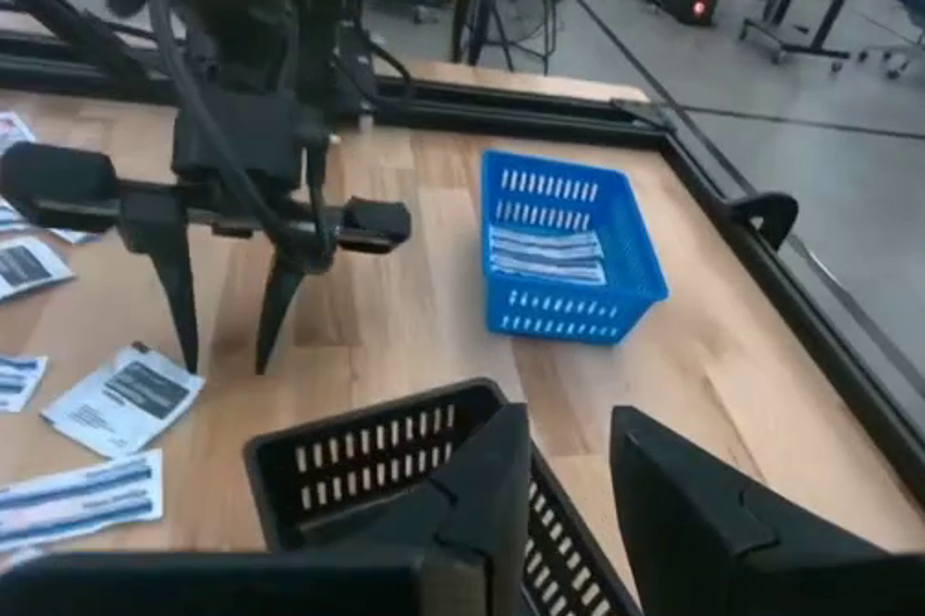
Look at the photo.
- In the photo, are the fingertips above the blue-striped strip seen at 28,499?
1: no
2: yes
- 2: yes
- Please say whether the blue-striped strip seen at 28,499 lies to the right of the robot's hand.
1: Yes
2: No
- 2: No
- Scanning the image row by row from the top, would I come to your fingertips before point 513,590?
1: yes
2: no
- 1: yes
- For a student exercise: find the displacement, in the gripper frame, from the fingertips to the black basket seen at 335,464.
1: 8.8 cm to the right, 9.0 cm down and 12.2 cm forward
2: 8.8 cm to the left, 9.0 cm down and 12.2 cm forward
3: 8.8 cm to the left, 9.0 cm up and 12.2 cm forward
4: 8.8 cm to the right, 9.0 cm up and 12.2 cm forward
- 2: 8.8 cm to the left, 9.0 cm down and 12.2 cm forward
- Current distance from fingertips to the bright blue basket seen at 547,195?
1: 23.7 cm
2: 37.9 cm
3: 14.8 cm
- 2: 37.9 cm
